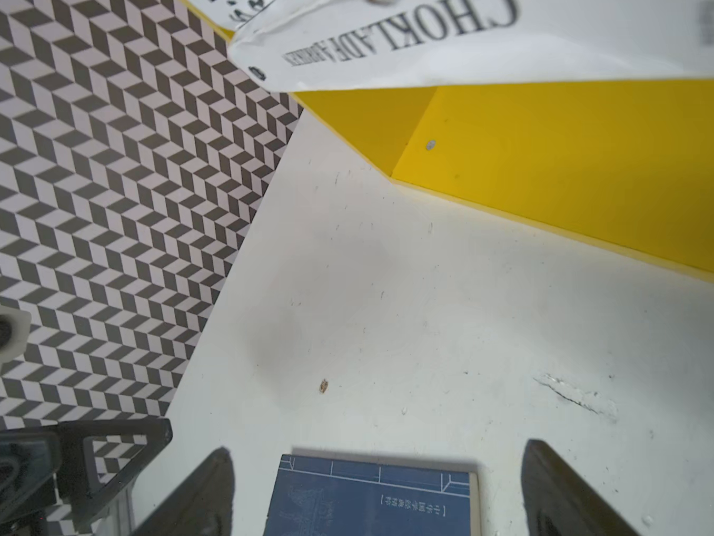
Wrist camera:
Along the viewing direction, how far away is pixel [508, 156]?
Answer: 9.8 inches
Pixel [573, 444] is how far from pixel [177, 35]?
Answer: 22.9 inches
Find the depth of pixel [61, 130].
Answer: 16.1 inches
How far from pixel [358, 403] is pixel [508, 156]?
Answer: 7.9 inches
Is pixel [572, 488] or pixel [60, 243] the nearer one?
Answer: pixel [572, 488]
In the actual world, pixel [572, 488] is how far from pixel [60, 243]?
Answer: 22.5 inches
